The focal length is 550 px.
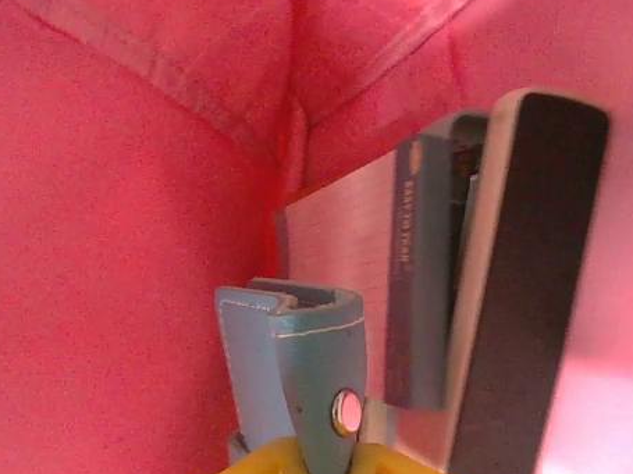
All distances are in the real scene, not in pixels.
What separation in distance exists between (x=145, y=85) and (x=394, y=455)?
0.750 feet

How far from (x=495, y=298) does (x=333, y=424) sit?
0.351 feet

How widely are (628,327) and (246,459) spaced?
0.132 m

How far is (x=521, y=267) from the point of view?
0.171m

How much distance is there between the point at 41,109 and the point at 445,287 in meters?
0.176

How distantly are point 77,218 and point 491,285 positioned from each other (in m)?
0.174

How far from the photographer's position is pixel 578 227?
174mm

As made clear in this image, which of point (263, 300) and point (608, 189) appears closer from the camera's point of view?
point (263, 300)

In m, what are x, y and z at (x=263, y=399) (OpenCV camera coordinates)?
(-0.010, 0.031, 0.102)

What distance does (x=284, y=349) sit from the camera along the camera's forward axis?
7.8cm

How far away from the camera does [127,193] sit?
256 mm

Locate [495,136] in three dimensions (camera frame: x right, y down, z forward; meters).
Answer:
(0.055, -0.031, 0.170)

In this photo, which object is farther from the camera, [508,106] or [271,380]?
[508,106]

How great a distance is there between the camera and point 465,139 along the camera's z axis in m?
0.195

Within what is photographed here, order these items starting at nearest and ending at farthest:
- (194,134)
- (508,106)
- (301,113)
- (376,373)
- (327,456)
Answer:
(327,456) → (508,106) → (376,373) → (194,134) → (301,113)

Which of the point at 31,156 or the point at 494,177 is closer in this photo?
the point at 494,177

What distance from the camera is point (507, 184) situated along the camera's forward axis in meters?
0.166

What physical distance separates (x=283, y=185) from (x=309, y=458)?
0.302m

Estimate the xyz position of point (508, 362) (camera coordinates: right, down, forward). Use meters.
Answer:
(0.062, 0.041, 0.175)

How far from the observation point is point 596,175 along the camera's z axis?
0.173 m

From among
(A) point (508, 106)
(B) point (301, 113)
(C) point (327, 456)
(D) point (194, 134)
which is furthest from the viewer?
(B) point (301, 113)

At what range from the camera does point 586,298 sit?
0.175 metres

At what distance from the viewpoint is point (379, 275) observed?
8.15 inches
